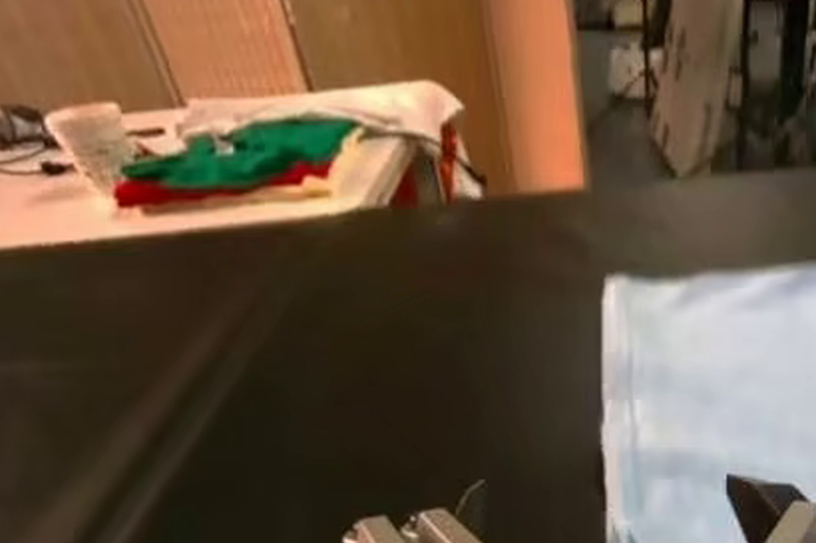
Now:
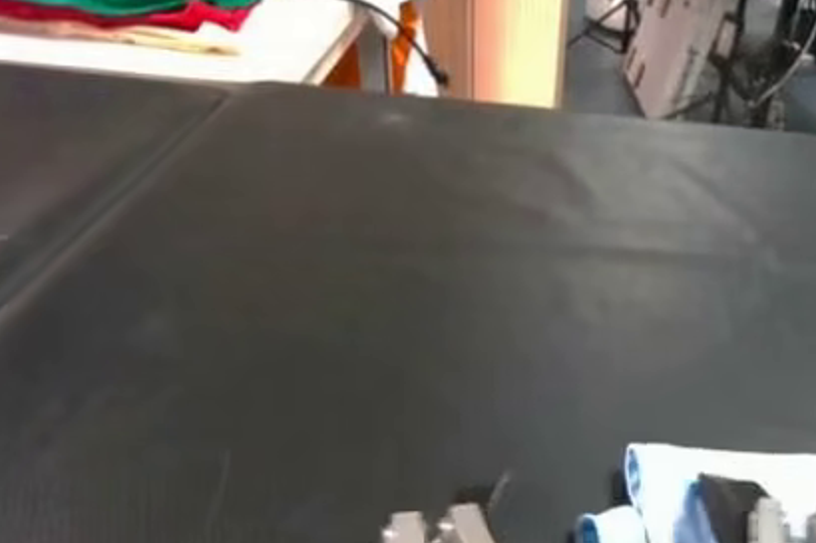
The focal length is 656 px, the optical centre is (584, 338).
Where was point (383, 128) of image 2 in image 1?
[438, 229]
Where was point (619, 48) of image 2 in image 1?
[644, 114]
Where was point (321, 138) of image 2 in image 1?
[397, 244]
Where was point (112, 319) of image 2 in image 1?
[287, 378]
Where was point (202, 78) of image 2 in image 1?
[307, 216]
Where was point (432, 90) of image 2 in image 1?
[476, 190]
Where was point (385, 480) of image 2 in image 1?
[465, 443]
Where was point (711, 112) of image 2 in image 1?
[734, 157]
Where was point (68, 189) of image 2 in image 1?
[241, 307]
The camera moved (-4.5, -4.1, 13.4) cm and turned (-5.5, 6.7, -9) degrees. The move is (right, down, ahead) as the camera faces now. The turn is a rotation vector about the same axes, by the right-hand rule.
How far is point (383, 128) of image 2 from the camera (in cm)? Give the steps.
In image 1: (438, 229)
Lens distortion: small
With the camera's turn undone = (438, 229) rotated by (5.5, -6.7, 9) degrees = (376, 129)
Parallax in x = 376 − 383 = -7 px, too small to triangulate
Depth by eye ≈ 44.4 cm
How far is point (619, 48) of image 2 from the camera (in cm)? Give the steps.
In image 1: (644, 114)
Lens distortion: small
With the camera's turn undone = (644, 114) rotated by (5.5, -6.7, 9) degrees = (609, 50)
Parallax in x = 609 − 619 = -10 px
Pixels from centre = 609 − 584 = 25 px
Depth = (focal length × move right − pixels from centre × move ahead) ÷ parallax = (656 × (-4.5) − 25 × 13.4) ÷ (-10) = (-2952 − 335) ÷ (-10) = -3287 ÷ (-10) = 328.7 cm
